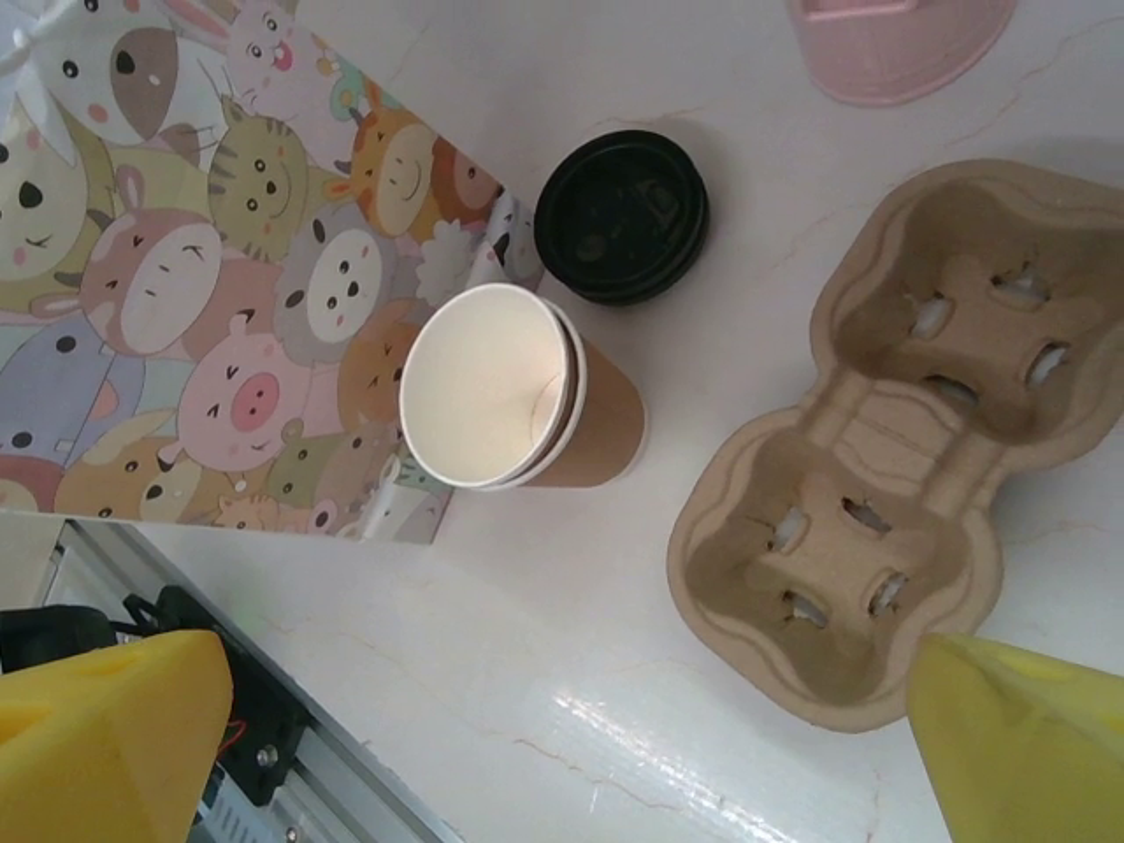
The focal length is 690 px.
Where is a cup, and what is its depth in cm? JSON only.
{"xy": [513, 403], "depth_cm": 36.3}
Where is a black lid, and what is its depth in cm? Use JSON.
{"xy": [622, 215], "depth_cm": 36.9}
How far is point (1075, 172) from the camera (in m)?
0.278
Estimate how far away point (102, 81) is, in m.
0.203
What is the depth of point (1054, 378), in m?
0.250
